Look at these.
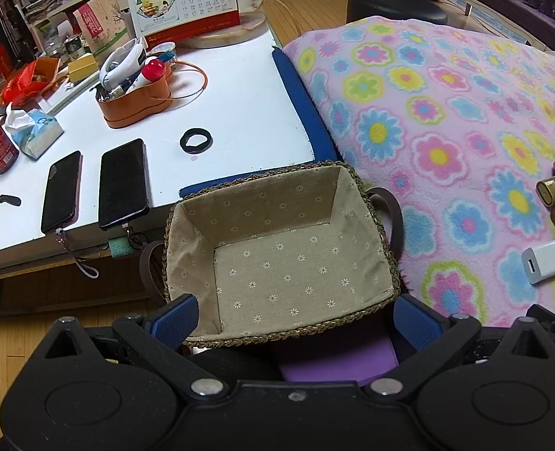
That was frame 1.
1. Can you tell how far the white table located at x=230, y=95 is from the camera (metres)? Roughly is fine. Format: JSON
{"value_m": 0.51}
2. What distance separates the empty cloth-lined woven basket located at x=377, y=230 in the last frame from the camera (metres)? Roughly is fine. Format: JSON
{"value_m": 0.31}
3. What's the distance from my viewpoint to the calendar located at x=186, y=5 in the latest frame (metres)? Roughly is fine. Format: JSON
{"value_m": 0.54}
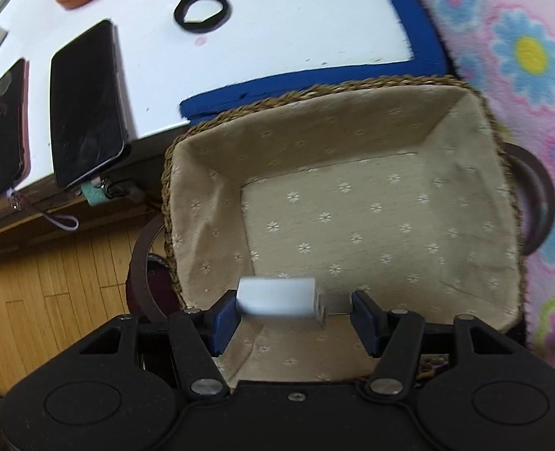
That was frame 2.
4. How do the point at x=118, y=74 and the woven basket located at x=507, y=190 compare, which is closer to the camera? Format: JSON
{"value": "woven basket located at x=507, y=190"}
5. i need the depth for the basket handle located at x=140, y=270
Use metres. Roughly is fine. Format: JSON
{"value_m": 0.17}
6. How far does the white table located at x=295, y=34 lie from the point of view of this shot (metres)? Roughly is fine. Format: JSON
{"value_m": 0.21}
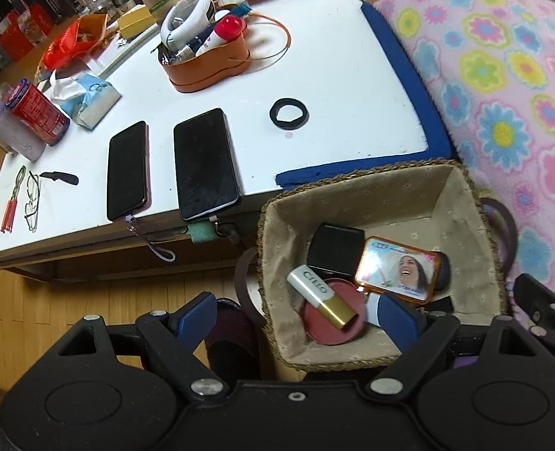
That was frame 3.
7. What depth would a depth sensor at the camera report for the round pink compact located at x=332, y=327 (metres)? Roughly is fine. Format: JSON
{"value_m": 0.31}
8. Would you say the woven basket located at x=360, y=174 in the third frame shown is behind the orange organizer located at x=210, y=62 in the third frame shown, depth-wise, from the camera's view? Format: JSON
{"value": false}
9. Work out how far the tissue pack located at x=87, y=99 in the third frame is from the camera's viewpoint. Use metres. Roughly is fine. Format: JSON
{"value_m": 0.45}
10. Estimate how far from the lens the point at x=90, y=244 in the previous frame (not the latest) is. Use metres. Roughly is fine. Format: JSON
{"value_m": 0.51}
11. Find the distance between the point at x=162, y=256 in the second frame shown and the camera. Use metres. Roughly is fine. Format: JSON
{"value_m": 0.19}
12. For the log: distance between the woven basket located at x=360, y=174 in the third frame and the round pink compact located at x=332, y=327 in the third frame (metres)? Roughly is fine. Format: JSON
{"value_m": 0.17}
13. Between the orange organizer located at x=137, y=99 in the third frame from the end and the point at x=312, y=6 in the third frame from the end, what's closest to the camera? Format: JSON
{"value": "orange organizer located at x=137, y=99 in the third frame from the end"}
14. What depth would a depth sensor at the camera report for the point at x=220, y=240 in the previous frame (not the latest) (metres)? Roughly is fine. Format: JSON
{"value_m": 0.24}
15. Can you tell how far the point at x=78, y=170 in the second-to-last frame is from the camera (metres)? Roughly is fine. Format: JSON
{"value_m": 0.20}
